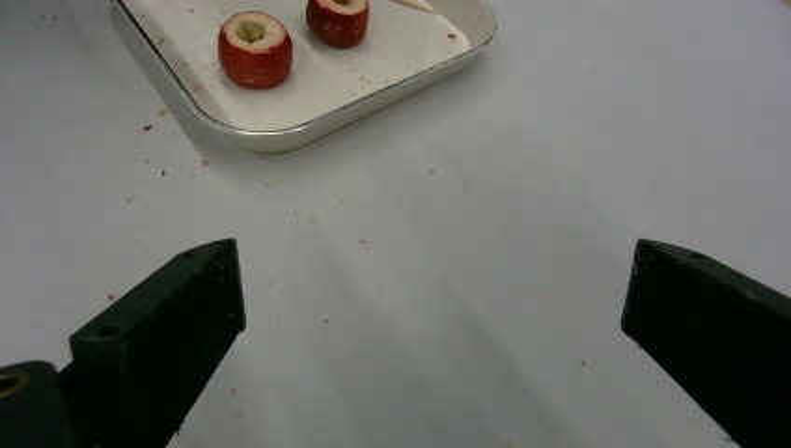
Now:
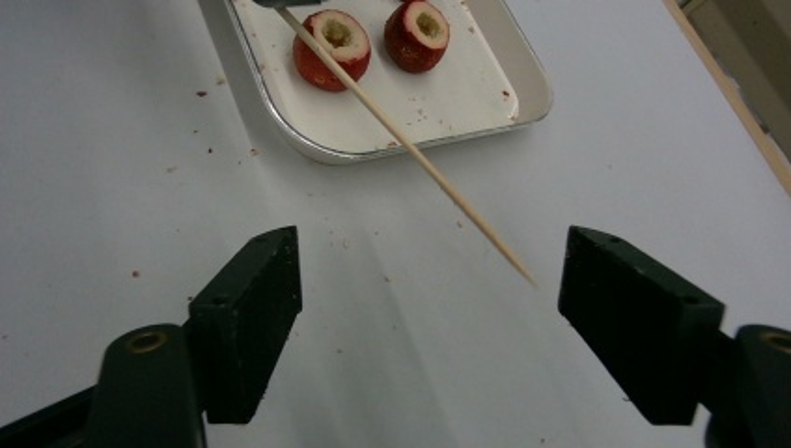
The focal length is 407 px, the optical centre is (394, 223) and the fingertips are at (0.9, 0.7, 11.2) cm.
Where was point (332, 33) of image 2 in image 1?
[249, 34]
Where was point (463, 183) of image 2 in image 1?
[427, 131]
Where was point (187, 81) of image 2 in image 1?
[131, 121]
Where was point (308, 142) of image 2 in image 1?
[242, 131]
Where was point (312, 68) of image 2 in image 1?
[237, 70]
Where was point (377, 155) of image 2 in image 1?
[321, 124]
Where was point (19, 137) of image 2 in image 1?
out of view
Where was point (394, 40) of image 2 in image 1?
[315, 21]
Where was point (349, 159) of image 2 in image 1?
[292, 136]
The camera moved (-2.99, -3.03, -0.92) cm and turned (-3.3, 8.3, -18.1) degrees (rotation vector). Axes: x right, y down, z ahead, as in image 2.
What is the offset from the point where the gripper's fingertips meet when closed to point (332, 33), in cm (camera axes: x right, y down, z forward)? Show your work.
In image 1: (249, 34)
Lens distortion: small
Corrected for the turn = (249, 34) rotated by (3.3, -8.3, 18.1) degrees = (251, -55)
Parallax in y = -55 - 33 = -88 px
Pixels from centre = -55 - 223 = -278 px
Depth = (focal length × move down - pixels from centre × move ahead) / parallax = (407 × (-3.03) - (-278) × (-0.92)) / (-88) = (-1233.21 - 255.76) / (-88) = -1488.97 / (-88) = 16.9 cm
Right of the camera = (x - centre x) × depth / focal length = (332 - 394) × 16.9 / 407 = -2.6 cm
Down from the camera = (y - centre y) × depth / focal length = (33 - 223) × 16.9 / 407 = -7.9 cm
From the fingertips = (right, down, depth) - fingertips = (-2.6, -7.9, 16.9) - (0.9, 0.7, 11.2) = (-3.5, -8.6, 5.7) cm
Between the fingers? no
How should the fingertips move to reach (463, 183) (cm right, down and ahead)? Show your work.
In image 1: (427, 131)
Lens distortion: small
Corrected for the turn = (427, 131) rotated by (3.3, -8.3, 18.1) degrees = (400, 113)
Parallax in y = 113 - 183 = -70 px
Pixels from centre = 113 - 223 = -110 px
Depth = (focal length × move down - pixels from centre × move ahead) / parallax = (407 × (-3.03) - (-110) × (-0.92)) / (-70) = (-1233.21 - 101.2) / (-70) = -1334.41 / (-70) = 19.1 cm
Right of the camera = (x - centre x) × depth / focal length = (463 - 394) × 19.1 / 407 = 3.2 cm
Down from the camera = (y - centre y) × depth / focal length = (183 - 223) × 19.1 / 407 = -1.9 cm
From the fingertips = (right, down, depth) - fingertips = (3.2, -1.9, 19.1) - (0.9, 0.7, 11.2) = (2.3, -2.6, 7.9) cm
Between the fingers? no
